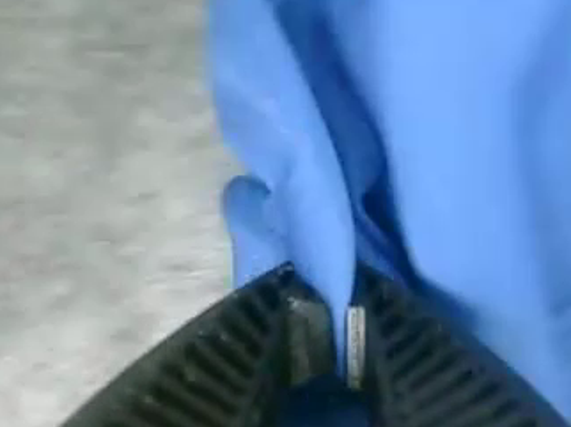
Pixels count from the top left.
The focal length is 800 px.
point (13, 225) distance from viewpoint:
15 centimetres
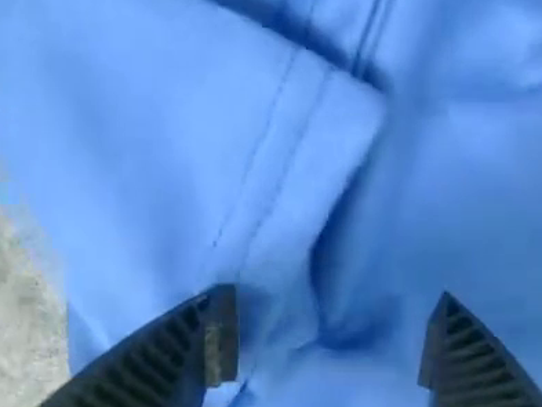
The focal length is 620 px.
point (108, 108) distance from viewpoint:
13 centimetres
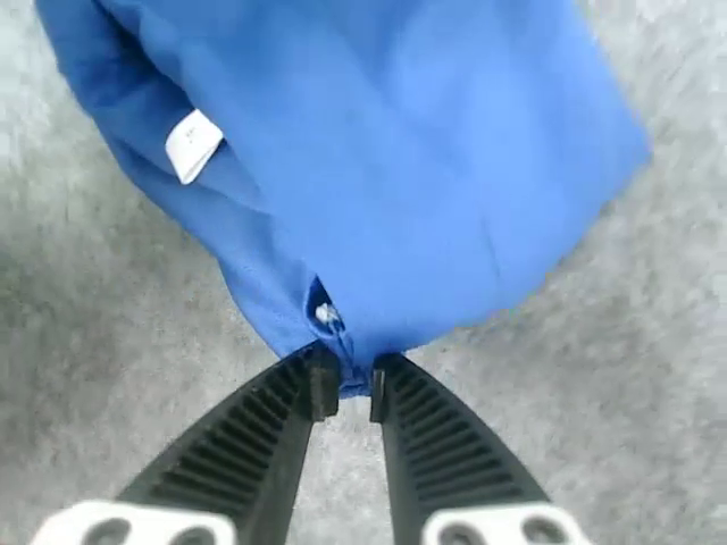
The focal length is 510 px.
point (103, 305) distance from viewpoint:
19 centimetres
